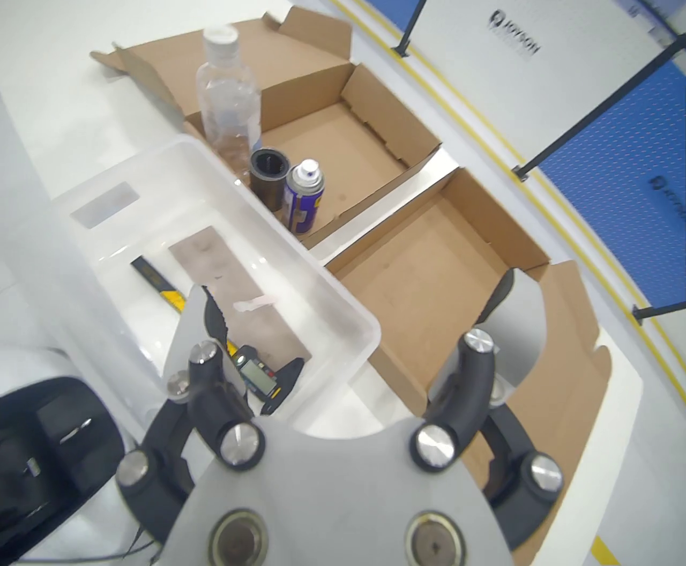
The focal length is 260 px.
1. Does point column 237, row 308 or point column 190, row 369 sit farther from the camera?
point column 237, row 308
2. How far off is point column 463, row 123 from whoever took this picture?
2.02 meters
3. Distance from point column 237, row 308 to point column 426, row 18?
2.70 meters
4. Please compute the straight-line distance between point column 538, row 325 and point column 446, row 47.
2.69 meters
5. How far apart are point column 190, row 369 and point column 463, row 123 in real space, point to point?
2.52 meters
